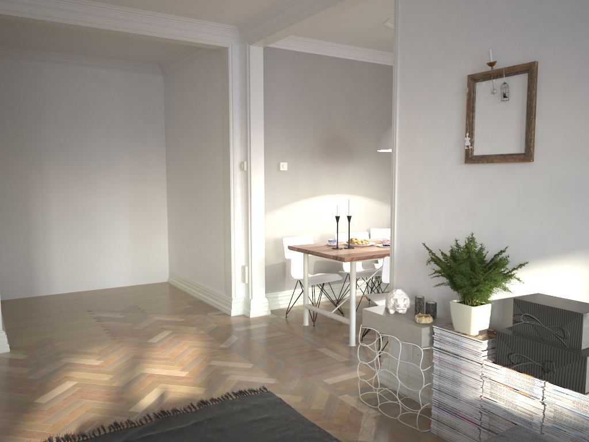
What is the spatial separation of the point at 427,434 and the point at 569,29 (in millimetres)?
2106

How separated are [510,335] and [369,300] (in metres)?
3.27

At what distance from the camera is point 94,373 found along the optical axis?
11.8 feet

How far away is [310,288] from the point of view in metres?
5.59

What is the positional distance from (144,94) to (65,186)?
1498 mm

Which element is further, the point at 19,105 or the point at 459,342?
the point at 19,105

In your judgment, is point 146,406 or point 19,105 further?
point 19,105

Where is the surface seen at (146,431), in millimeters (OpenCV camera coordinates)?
(-799, 1095, 2761)

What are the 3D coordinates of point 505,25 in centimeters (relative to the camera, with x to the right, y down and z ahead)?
(105, -101, 253)

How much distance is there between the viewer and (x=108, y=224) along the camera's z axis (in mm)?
6319

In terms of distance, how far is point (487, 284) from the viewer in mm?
2544

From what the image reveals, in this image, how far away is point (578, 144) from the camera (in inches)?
89.0

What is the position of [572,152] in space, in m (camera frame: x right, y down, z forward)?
(1.25, -0.34, 2.29)

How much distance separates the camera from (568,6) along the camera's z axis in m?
2.27

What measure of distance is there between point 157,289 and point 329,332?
2697 millimetres

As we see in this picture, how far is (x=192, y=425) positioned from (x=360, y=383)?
1167 mm

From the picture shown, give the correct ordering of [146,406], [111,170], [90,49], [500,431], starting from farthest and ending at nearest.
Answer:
[111,170] > [90,49] > [146,406] > [500,431]

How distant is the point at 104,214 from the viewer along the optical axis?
629 cm

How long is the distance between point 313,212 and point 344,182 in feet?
1.73

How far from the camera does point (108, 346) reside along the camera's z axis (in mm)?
4164

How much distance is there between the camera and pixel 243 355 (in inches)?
156

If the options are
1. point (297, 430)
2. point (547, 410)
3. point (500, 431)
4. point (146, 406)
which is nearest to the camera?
point (547, 410)

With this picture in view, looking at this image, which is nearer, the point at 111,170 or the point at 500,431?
the point at 500,431
